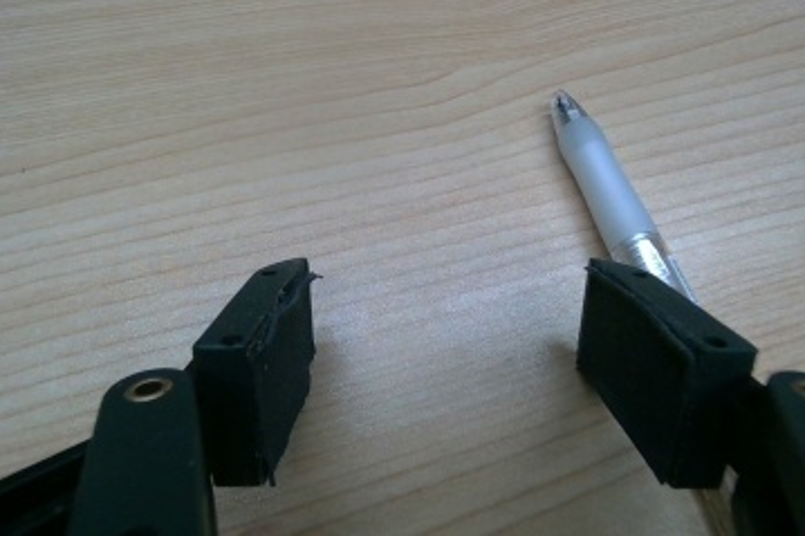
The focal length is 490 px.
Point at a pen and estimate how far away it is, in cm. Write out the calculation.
Location: (628, 229)
Endpoints: (592, 216), (633, 192)
Span in pixels = √((633 - 592)² + (216 - 192)²) = 48 px
True span ≈ 1.1 cm
Depth = focal length · true span / span in pixels = 490 · 1.1 / 48 = 11.2 cm
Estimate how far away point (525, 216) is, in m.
0.126
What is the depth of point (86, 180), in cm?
13.2
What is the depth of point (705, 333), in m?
0.067
